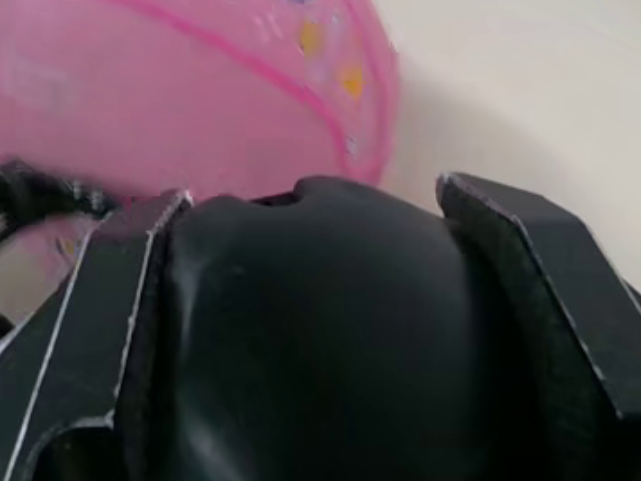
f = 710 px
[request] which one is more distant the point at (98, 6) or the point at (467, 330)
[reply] point at (98, 6)
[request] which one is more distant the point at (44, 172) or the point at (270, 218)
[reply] point at (44, 172)
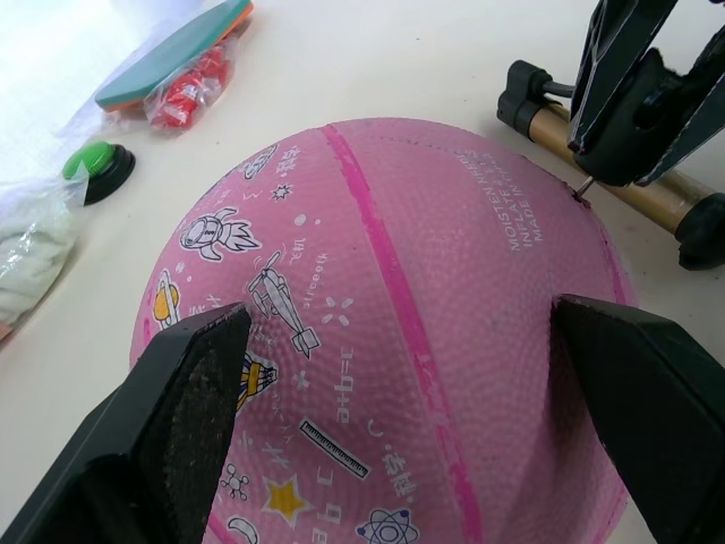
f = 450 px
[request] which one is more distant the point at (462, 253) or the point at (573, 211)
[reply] point at (573, 211)
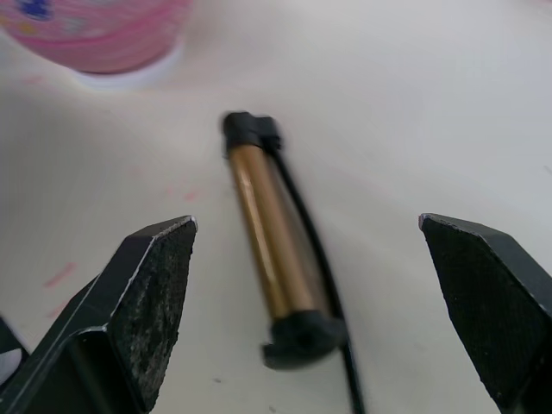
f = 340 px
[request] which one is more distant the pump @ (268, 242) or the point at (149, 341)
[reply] pump @ (268, 242)
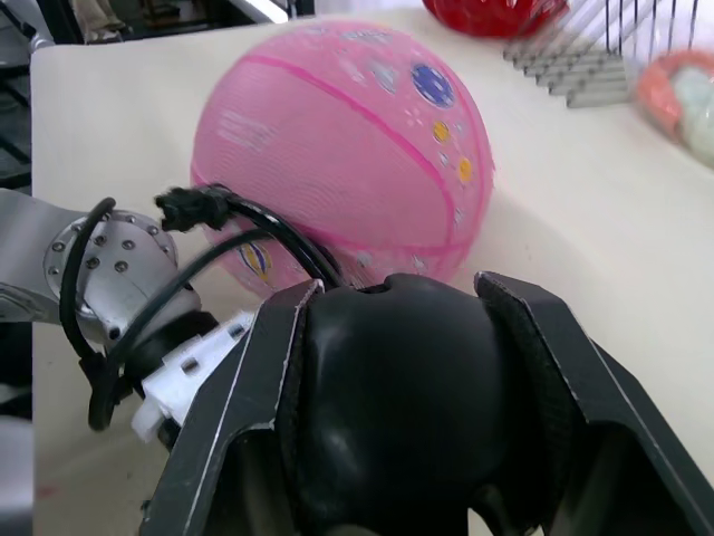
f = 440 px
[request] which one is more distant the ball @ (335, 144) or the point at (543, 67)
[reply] point at (543, 67)
